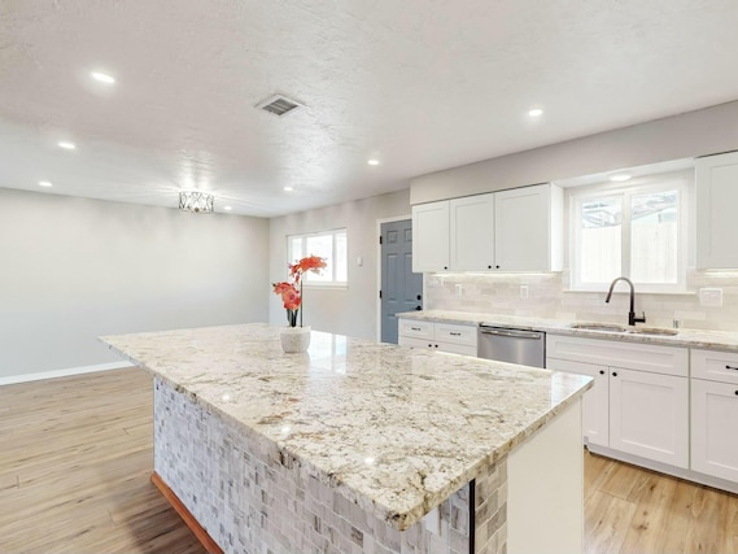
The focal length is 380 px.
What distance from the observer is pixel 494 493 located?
35.9 inches

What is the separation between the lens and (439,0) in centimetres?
153

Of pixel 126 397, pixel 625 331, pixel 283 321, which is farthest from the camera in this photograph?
pixel 283 321

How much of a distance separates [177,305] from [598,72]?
233 inches

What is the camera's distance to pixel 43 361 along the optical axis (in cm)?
473

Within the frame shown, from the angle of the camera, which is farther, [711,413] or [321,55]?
[711,413]

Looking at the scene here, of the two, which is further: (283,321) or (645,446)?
(283,321)

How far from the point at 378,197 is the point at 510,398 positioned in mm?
4227

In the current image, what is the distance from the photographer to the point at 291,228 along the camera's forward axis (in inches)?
259

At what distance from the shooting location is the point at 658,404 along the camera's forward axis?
255 centimetres

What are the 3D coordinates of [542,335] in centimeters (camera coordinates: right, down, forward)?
(134, 45, 301)

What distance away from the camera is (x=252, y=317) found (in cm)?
687

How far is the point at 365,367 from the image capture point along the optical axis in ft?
5.22

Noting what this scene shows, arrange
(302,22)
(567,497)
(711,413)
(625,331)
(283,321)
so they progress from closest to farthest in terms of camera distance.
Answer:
(567,497)
(302,22)
(711,413)
(625,331)
(283,321)

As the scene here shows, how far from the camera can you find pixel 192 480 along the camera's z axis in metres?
1.98

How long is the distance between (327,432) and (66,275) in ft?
18.3

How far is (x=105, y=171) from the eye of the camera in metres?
3.81

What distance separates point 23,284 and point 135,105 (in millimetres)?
3791

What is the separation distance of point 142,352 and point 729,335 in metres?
3.60

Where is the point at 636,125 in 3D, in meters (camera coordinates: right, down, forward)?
(1.91, -1.09, 2.83)

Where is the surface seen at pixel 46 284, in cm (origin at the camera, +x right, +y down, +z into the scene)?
(-417, 10, 473)

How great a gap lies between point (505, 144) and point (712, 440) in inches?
95.0

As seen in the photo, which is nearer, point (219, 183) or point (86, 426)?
point (86, 426)
